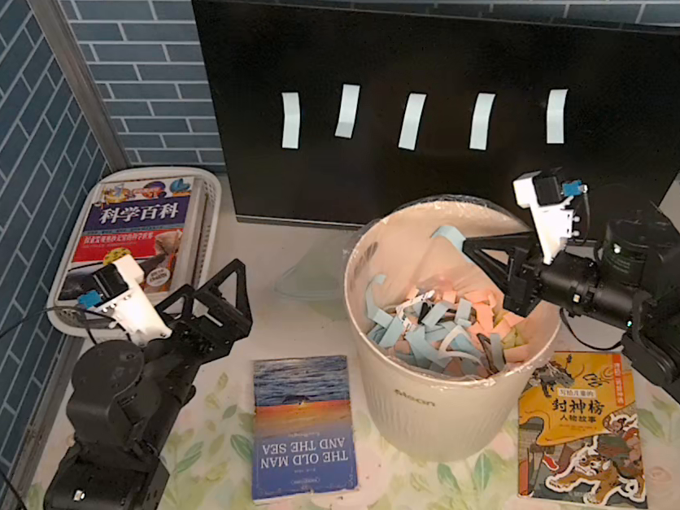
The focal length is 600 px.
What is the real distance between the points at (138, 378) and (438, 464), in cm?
51.4
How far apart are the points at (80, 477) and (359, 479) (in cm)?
43.3
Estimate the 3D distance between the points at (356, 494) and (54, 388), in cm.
53.8
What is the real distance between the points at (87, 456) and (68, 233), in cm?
60.1
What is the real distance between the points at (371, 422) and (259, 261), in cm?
36.3
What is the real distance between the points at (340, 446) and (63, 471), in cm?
42.6
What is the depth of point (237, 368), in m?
0.95
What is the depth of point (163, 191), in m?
1.04
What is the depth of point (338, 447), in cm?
86.9
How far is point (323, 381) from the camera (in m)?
0.93
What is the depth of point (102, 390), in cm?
47.9
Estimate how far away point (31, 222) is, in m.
0.94
